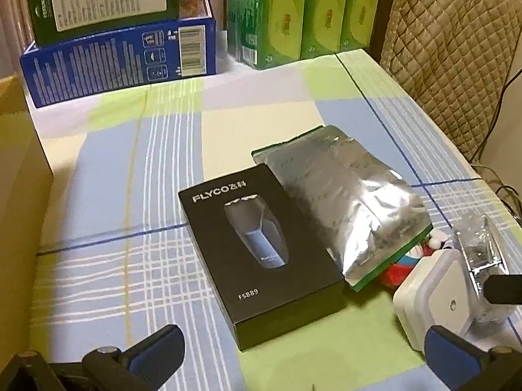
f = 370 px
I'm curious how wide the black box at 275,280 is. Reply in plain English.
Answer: 7.9 cm wide.
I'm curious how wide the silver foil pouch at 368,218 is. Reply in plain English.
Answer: 7.2 cm wide.
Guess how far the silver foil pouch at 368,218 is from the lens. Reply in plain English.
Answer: Around 25.9 cm.
